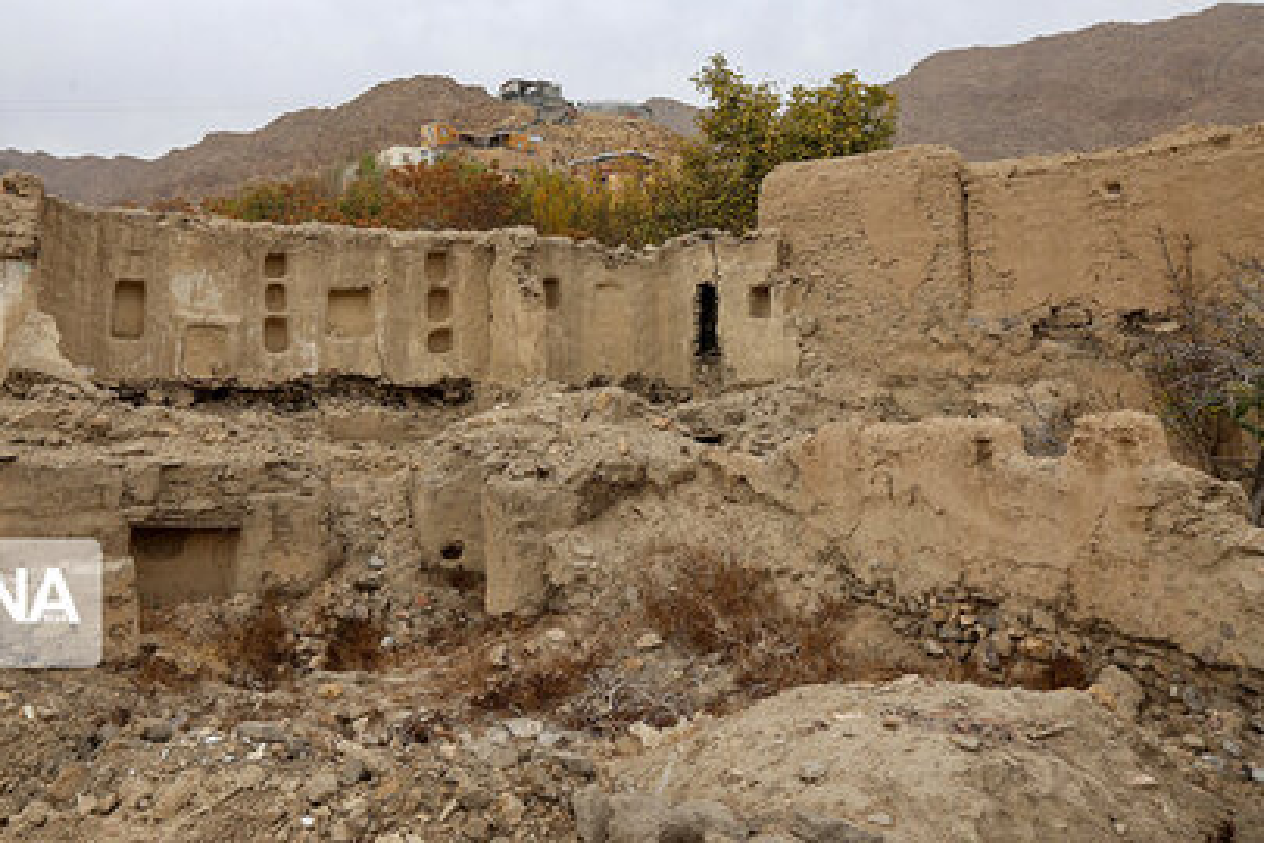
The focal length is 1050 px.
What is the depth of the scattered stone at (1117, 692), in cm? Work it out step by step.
Edge pixels: (1095, 676), (1143, 708)
True size ≈ 28.5 cm
Size in the image = √((1143 − 1095)² + (708 − 676)²) = 58 px
Depth = focal length × true size ÷ size in the image = 1050 × 28.5 ÷ 58 = 515.9 cm
